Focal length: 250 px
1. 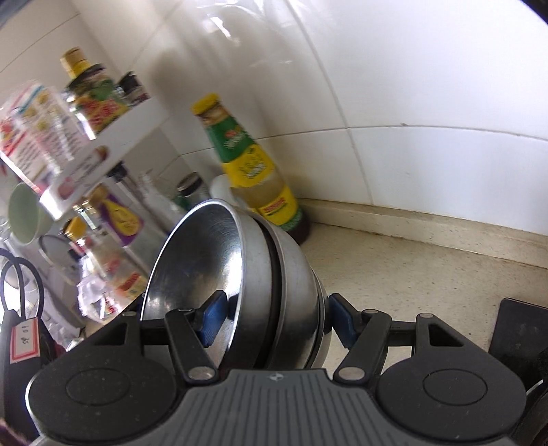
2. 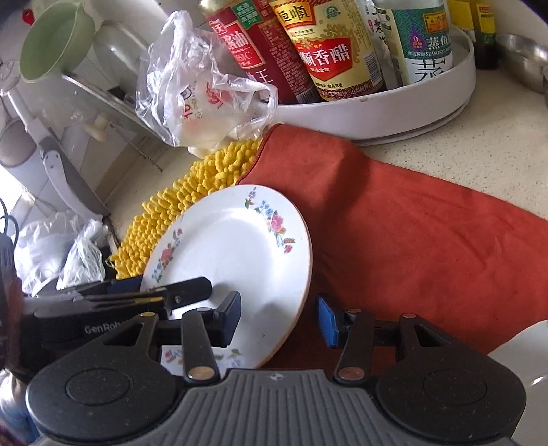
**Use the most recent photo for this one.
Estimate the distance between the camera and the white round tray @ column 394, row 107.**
around 0.170m

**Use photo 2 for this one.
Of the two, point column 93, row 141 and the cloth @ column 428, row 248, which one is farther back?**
point column 93, row 141

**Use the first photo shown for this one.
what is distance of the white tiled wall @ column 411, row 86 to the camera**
around 0.183m

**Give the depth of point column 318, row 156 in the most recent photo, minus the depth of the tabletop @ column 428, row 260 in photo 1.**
-0.084m

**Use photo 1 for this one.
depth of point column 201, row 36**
around 0.252m

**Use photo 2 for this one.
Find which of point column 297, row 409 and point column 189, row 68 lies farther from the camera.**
point column 189, row 68

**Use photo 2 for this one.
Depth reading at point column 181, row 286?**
around 0.167m

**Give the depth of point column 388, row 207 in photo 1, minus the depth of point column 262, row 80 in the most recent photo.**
0.127m

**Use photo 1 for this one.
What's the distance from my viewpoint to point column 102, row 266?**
around 0.306m

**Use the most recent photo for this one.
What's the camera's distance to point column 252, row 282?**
around 0.182m

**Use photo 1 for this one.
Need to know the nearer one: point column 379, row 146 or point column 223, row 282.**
point column 223, row 282

